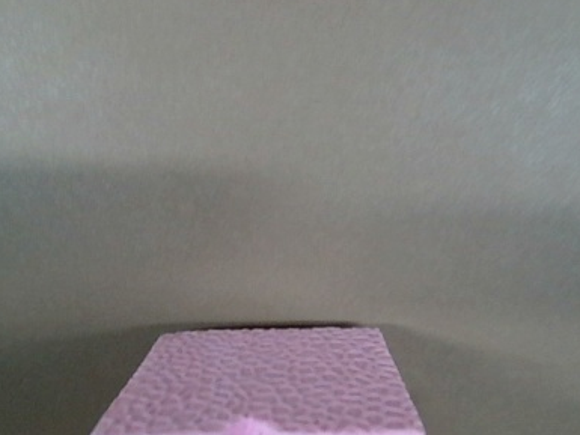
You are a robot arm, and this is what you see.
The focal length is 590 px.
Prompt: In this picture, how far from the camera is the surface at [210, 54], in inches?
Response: 6.5 inches

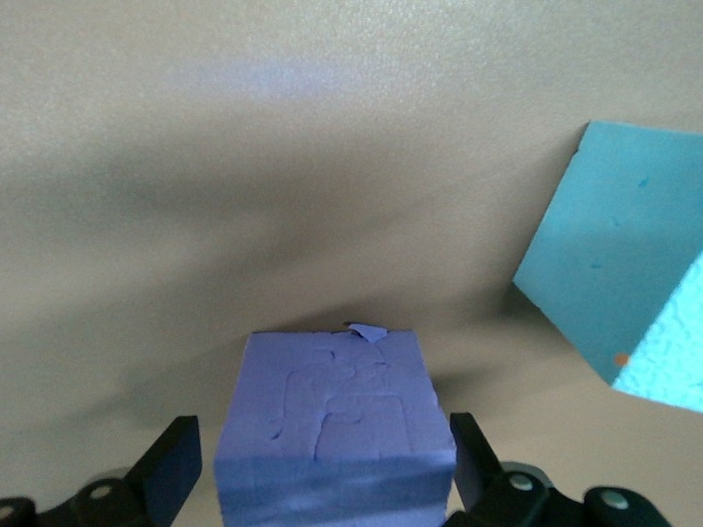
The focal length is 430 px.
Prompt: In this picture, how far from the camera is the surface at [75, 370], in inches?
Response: 6.2 inches

